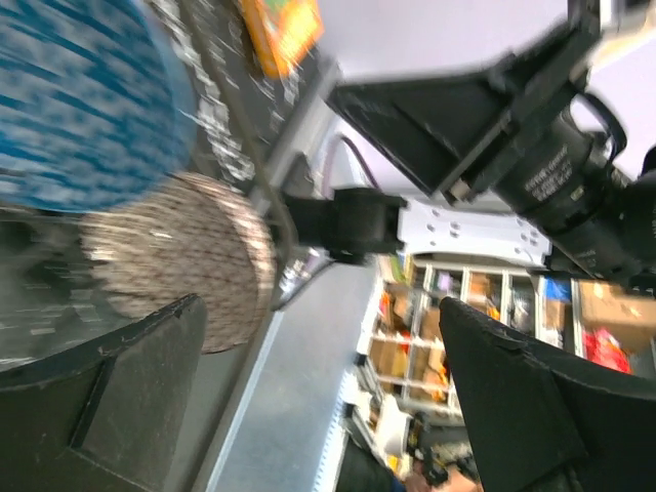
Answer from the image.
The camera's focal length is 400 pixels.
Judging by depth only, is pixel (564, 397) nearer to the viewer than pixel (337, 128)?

Yep

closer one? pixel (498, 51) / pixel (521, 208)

Pixel (521, 208)

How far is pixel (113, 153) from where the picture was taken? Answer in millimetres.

About 188 mm

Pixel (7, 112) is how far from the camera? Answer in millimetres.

About 181 mm

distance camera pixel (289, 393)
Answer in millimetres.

About 574 mm

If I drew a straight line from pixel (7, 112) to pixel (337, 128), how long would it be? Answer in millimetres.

About 536 mm

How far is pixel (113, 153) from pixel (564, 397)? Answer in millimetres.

About 199 mm

